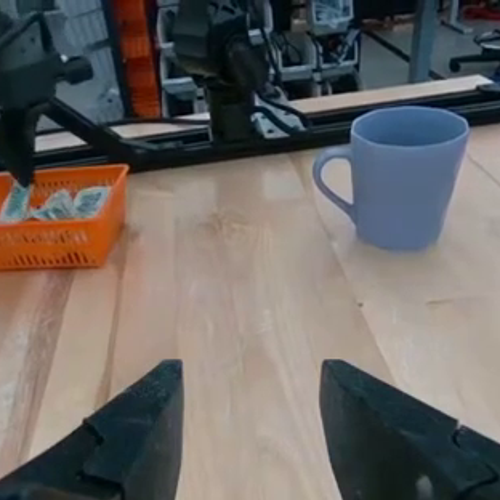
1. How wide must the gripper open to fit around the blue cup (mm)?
107 mm.
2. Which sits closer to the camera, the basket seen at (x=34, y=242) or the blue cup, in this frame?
The blue cup.
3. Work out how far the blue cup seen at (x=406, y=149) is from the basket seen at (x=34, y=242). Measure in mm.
319 mm.
